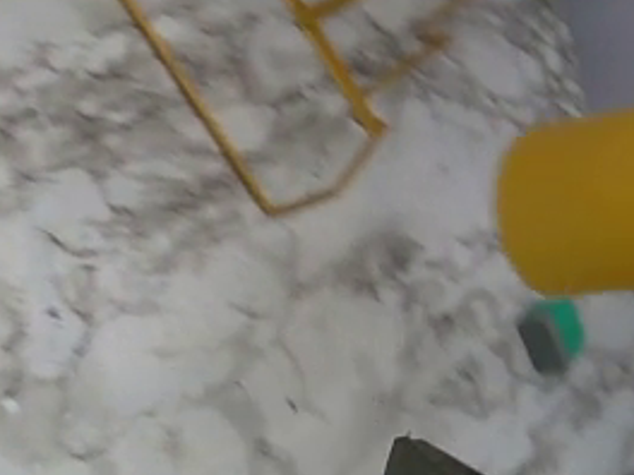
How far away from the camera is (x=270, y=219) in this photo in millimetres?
520

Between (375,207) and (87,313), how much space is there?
23.6 cm

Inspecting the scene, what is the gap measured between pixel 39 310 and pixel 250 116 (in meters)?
0.187

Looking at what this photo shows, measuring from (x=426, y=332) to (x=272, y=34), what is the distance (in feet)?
0.672

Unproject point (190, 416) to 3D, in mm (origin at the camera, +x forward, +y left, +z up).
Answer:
(443, 60, -85)

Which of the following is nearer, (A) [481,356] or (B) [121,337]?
(B) [121,337]

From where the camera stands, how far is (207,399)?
454 mm

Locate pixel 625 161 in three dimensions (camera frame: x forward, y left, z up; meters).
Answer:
(0.407, -0.121, 0.029)

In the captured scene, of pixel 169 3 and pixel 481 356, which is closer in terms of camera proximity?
pixel 169 3

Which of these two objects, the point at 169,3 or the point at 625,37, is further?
the point at 625,37

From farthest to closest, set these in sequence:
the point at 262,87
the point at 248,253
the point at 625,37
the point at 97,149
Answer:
1. the point at 625,37
2. the point at 262,87
3. the point at 248,253
4. the point at 97,149

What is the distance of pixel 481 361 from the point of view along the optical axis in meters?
0.648

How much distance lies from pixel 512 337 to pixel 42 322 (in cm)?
38.7

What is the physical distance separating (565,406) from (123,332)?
0.406m

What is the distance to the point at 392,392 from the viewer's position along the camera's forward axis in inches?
22.31

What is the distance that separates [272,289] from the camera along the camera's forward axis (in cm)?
50.8

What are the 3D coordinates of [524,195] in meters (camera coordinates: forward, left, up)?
(0.433, -0.088, 0.017)

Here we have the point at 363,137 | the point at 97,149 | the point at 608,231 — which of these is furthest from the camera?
the point at 363,137

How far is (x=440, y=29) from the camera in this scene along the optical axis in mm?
709

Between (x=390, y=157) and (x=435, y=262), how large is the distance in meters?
0.075

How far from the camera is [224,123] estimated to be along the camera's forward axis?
1.677 ft

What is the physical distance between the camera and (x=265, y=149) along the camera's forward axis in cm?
53.2

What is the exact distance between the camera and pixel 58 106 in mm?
428
